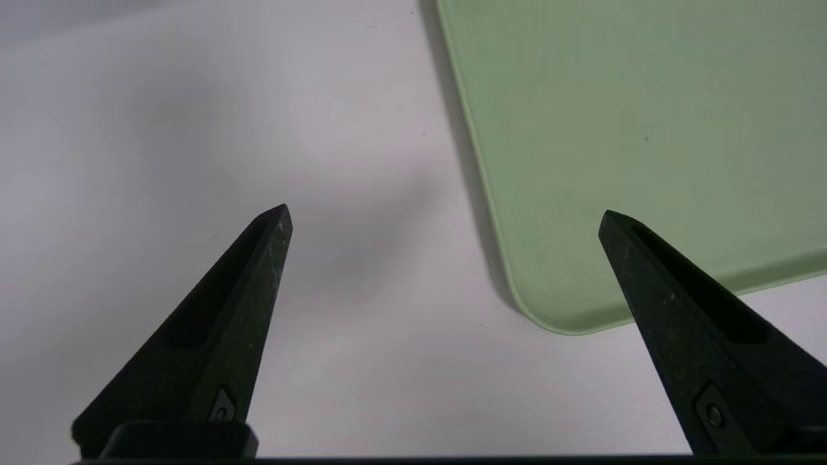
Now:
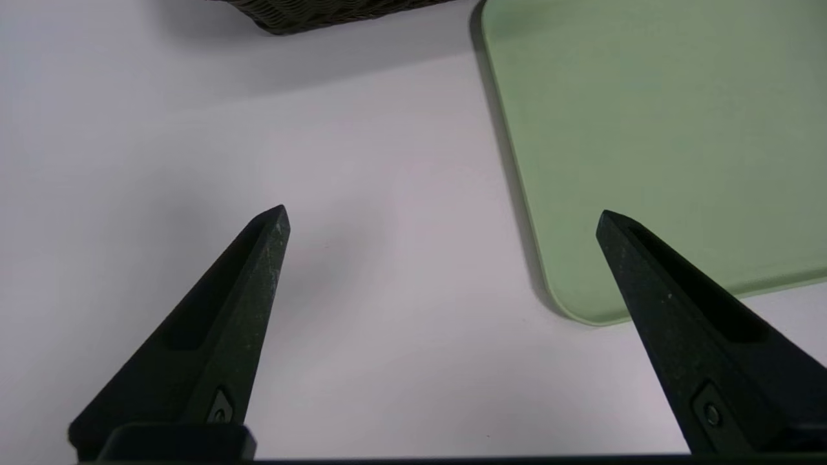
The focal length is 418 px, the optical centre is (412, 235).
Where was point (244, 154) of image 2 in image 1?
[80, 118]
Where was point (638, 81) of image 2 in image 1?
out of view
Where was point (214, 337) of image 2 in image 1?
on the gripper
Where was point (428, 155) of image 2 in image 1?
[338, 103]
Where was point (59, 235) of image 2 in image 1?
out of view
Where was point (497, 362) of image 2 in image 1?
[446, 377]
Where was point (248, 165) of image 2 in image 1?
[89, 135]
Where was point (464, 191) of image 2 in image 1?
[393, 153]
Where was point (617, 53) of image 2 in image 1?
out of view
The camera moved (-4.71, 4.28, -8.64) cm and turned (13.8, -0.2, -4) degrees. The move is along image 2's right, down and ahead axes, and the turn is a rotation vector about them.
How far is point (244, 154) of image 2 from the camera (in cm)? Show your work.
In image 1: (80, 118)
Lens distortion: small
Corrected for the turn = (80, 118) rotated by (-13.8, 0.2, 4) degrees = (102, 200)
Shift in x = 102 - 244 = -142 px
Pixels from centre = 102 - 412 = -310 px
Depth = (focal length * move right - pixels from centre * move ahead) / shift = (418 * (-4.71) - (-310) * (-8.64)) / (-142) = (-1968.78 - 2678.4) / (-142) = -4647.18 / (-142) = 32.7 cm
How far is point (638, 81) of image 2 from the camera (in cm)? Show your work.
In image 1: out of view, so can't triangulate
Estimated depth ≈ 32.1 cm
